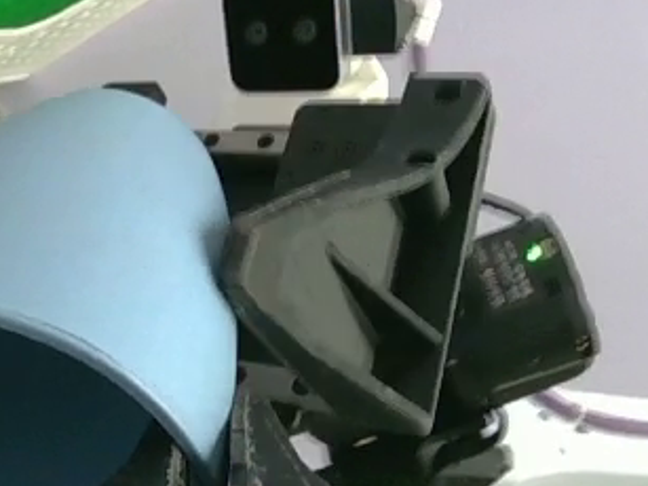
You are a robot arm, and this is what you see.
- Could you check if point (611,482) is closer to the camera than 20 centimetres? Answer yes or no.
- No.
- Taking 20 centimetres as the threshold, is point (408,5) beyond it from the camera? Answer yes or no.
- Yes.
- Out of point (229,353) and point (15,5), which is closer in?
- Point (229,353).
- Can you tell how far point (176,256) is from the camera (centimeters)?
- 13.9 centimetres.
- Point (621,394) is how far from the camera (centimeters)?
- 78.5 centimetres.
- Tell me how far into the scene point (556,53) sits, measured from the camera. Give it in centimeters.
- 73.3 centimetres.
